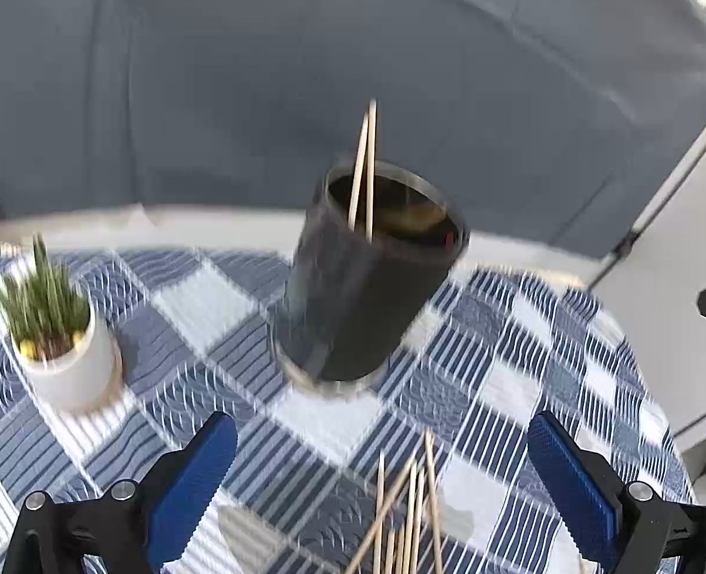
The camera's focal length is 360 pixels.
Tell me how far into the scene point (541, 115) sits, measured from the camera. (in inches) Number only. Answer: 15.3
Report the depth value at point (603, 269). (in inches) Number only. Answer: 30.3
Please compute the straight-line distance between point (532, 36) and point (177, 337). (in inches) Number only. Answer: 18.7
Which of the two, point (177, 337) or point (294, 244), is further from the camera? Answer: point (294, 244)
